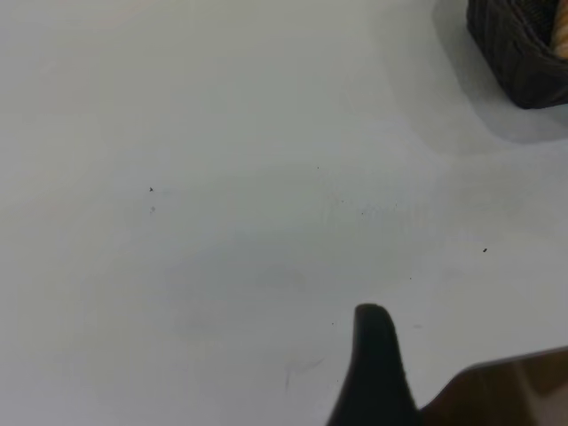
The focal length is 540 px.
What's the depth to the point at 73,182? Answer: 19.8 inches
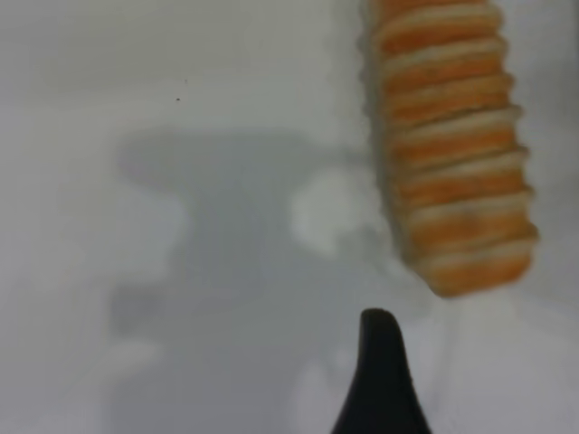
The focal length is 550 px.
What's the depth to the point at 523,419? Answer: 11.7 inches
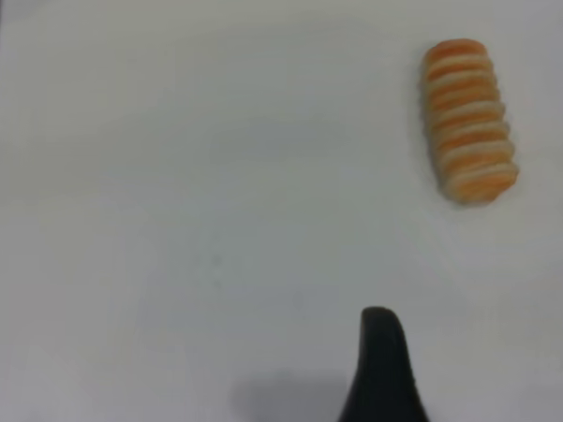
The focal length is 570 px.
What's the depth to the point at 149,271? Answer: 19.8 inches
